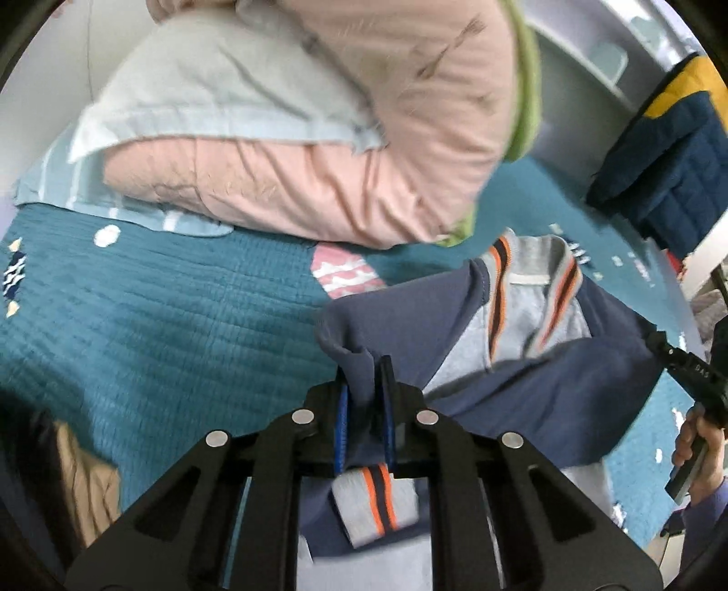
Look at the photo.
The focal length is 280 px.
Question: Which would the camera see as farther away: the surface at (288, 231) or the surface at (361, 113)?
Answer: the surface at (288, 231)

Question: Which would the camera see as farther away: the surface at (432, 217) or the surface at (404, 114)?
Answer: the surface at (432, 217)

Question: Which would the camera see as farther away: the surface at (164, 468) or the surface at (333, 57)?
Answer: the surface at (333, 57)

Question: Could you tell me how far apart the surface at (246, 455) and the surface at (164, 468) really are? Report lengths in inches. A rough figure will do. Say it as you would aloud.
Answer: seven inches

